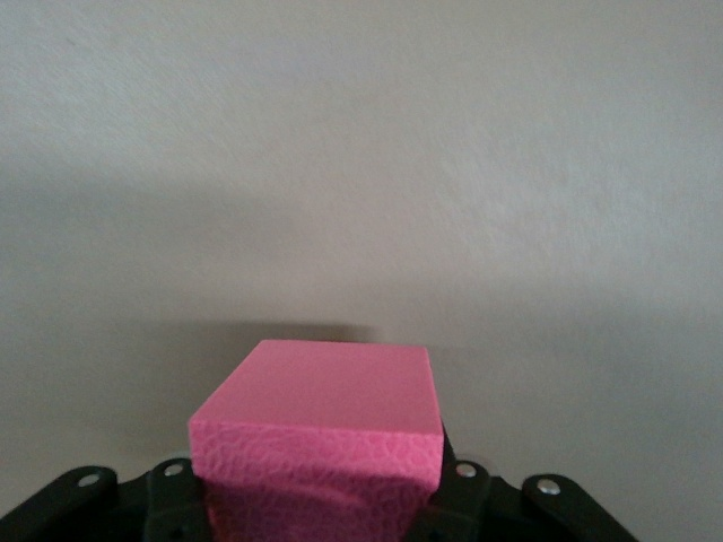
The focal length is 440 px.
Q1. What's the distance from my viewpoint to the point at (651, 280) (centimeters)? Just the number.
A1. 19.2

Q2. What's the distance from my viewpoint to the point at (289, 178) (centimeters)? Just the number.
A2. 17.5

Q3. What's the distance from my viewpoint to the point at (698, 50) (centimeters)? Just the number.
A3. 17.7

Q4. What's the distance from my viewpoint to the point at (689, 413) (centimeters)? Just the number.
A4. 20.4

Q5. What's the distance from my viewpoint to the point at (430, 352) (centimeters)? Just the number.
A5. 19.1

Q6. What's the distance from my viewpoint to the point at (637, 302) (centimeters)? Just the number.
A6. 19.4

